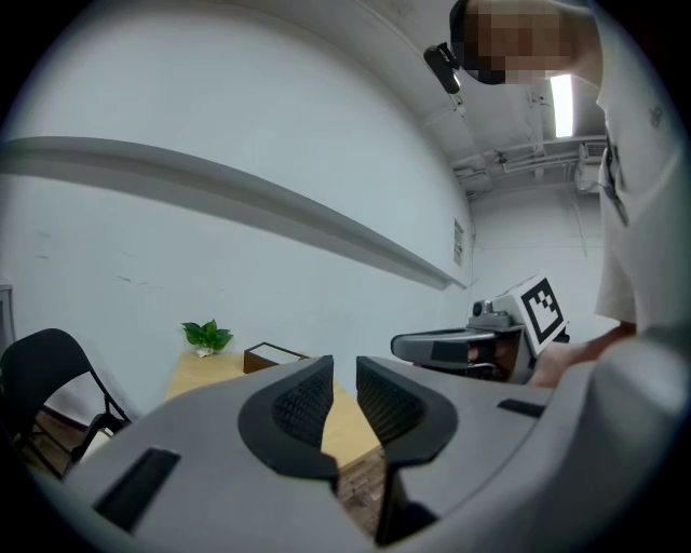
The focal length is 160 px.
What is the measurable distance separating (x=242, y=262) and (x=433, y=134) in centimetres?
266.4

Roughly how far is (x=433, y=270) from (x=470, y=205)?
2.11 m

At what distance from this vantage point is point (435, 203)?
147.9 centimetres

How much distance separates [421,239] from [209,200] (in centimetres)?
141.7

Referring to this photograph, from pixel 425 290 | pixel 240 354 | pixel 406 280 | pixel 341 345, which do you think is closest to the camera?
pixel 240 354

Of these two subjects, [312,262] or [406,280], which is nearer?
[312,262]

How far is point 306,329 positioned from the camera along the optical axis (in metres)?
0.86

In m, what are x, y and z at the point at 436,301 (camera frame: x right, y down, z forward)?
(1.109, 0.314, 1.823)

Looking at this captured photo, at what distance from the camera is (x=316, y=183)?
69.6cm

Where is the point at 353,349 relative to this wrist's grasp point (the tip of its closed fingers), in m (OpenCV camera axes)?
(0.047, 0.451, 0.953)

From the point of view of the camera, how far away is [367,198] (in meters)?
0.89

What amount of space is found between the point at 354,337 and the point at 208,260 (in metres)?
0.94

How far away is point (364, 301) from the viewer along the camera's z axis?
1109mm

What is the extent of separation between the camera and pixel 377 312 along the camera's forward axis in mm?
1189

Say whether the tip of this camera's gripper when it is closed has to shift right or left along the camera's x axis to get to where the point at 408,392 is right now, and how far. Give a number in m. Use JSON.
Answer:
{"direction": "right", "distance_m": 0.019}

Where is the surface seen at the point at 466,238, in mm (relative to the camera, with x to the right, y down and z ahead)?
(1898, -596, 2177)

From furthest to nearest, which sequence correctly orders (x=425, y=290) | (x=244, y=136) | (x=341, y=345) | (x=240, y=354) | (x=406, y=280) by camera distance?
(x=425, y=290) → (x=406, y=280) → (x=341, y=345) → (x=240, y=354) → (x=244, y=136)

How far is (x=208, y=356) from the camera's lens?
53.6 cm

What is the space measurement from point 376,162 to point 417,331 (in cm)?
155.8

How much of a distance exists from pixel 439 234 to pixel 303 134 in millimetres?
1484

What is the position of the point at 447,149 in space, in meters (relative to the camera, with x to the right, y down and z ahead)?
(1.481, -1.845, 1.788)

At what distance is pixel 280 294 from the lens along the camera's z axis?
0.77 m

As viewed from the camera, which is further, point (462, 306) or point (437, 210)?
point (462, 306)

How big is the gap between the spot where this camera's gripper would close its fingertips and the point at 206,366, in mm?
721

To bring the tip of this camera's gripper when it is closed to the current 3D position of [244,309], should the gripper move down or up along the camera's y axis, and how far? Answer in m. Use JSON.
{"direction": "down", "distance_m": 0.100}

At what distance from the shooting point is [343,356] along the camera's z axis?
1.01 m

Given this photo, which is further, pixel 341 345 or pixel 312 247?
pixel 341 345
